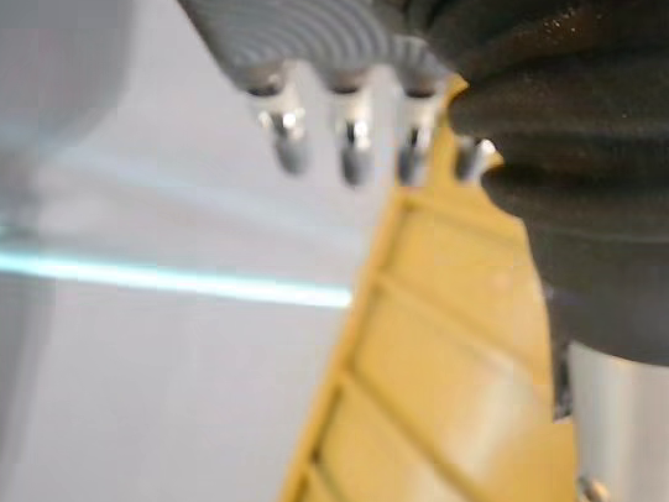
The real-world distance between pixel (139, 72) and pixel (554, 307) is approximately seventy-six centimetres.
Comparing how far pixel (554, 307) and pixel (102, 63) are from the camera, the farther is pixel (102, 63).
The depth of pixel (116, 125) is sixty-seven centimetres.
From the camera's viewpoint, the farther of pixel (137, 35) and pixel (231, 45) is pixel (137, 35).
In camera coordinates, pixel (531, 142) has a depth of six centimetres.
